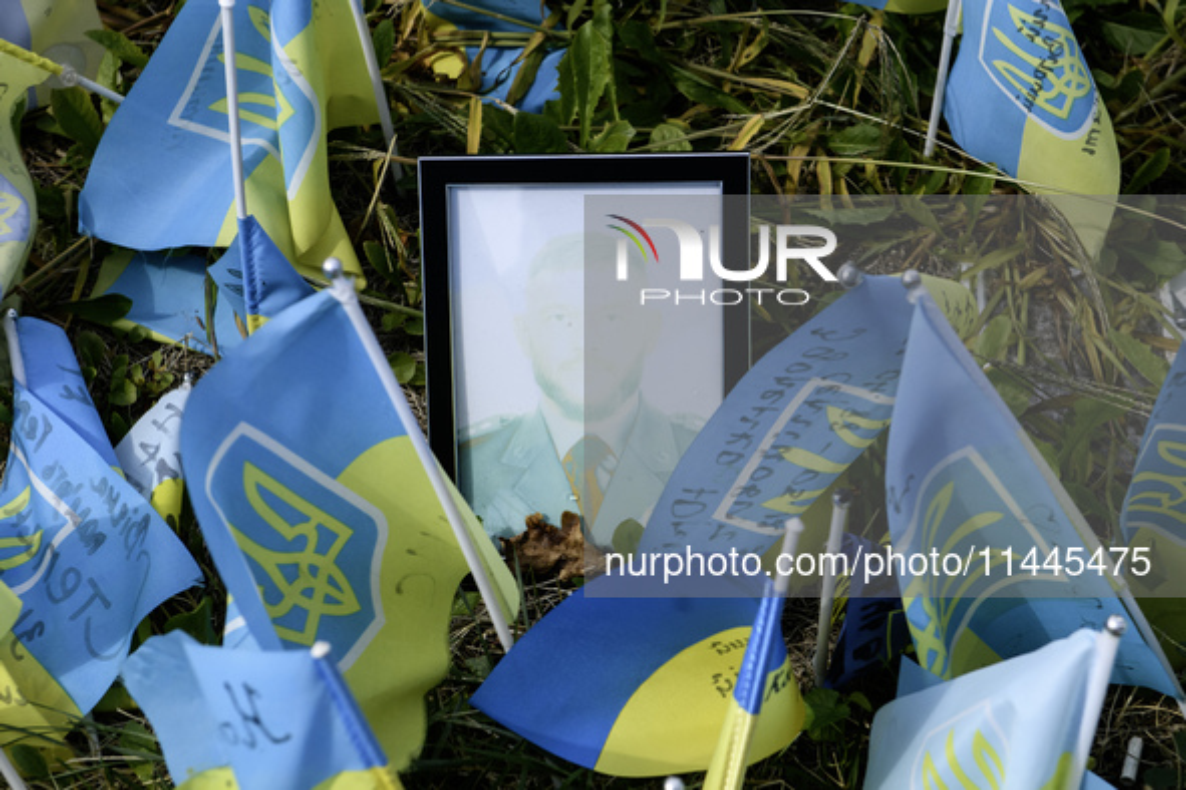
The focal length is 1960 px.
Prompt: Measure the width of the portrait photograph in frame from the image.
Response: Roughly 7.8 inches.

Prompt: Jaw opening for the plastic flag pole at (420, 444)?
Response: Roughly 0.2 inches.

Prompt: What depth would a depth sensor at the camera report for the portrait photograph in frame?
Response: Roughly 48.3 inches.

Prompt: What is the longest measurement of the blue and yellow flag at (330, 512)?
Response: Roughly 8.8 inches.

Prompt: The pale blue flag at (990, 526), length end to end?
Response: Roughly 8.7 inches.

